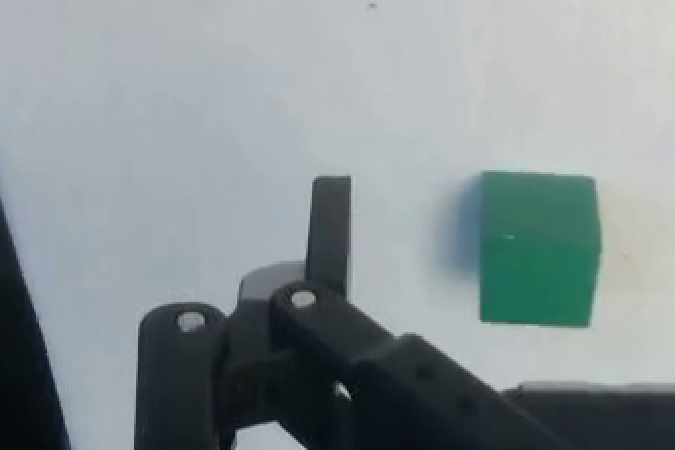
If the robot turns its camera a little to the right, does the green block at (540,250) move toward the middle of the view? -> Yes
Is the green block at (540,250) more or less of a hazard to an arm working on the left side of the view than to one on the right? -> Less
